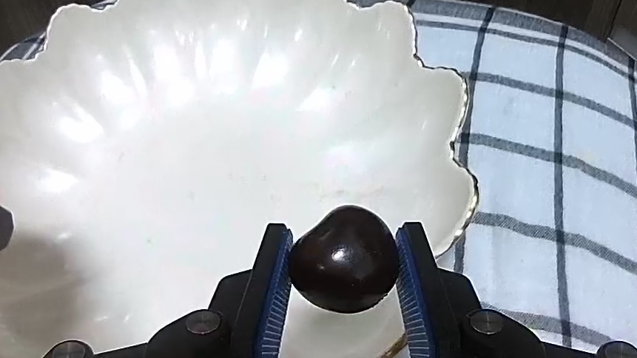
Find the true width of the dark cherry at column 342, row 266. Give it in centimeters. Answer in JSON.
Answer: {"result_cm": 2.7}
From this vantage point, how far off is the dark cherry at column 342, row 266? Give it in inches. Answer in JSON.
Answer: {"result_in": 4.1}
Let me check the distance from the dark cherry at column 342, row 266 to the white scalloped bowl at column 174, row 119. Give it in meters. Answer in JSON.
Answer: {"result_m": 0.212}
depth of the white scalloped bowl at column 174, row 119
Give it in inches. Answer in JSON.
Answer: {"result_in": 11.2}
